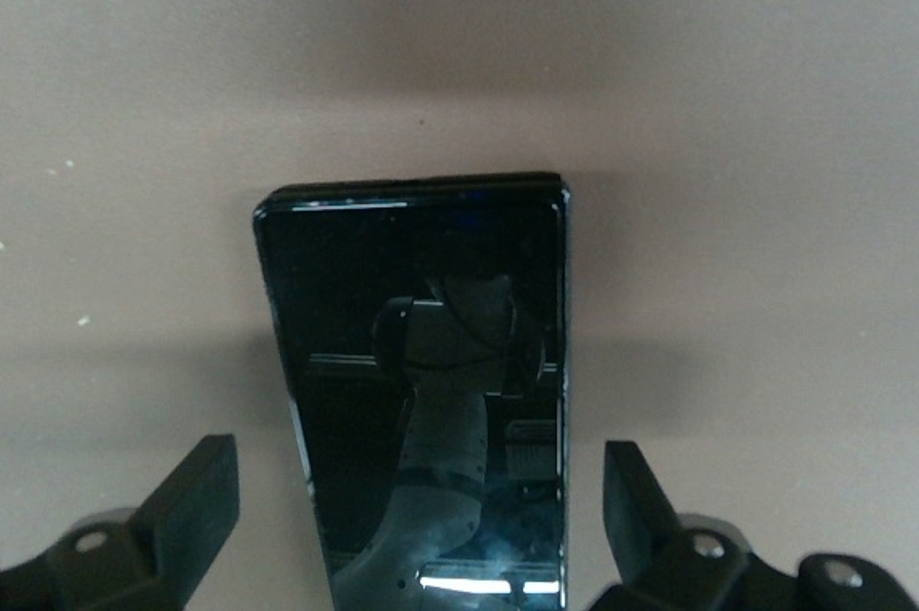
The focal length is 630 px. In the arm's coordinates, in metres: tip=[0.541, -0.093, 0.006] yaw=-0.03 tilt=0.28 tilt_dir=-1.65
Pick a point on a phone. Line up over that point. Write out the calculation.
Phone: at (416, 370)
Going straight down, the gripper lands at: (426, 454)
Offset right in the picture ~ -0.002 m
Offset up in the picture ~ 0.026 m
Picture right, in the arm's axes = (cos(yaw), sin(yaw)) = (cos(-0.03), sin(-0.03)) = (1.000, -0.030)
Picture up, in the arm's axes = (-sin(yaw), cos(yaw)) = (0.030, 1.000)
Move = offset right * picture right + offset up * picture up = -0.002 * (1.000, -0.030) + 0.026 * (0.030, 1.000) = (-0.001, 0.026) m
Goal = tip + move = (0.541, -0.093) + (-0.001, 0.026) = (0.540, -0.067) m
Length of the move = sqrt((-0.001)**2 + 0.026**2) = 0.026 m
Lined up already (within 0.02 m)? 0.026 >= 0.02, so no
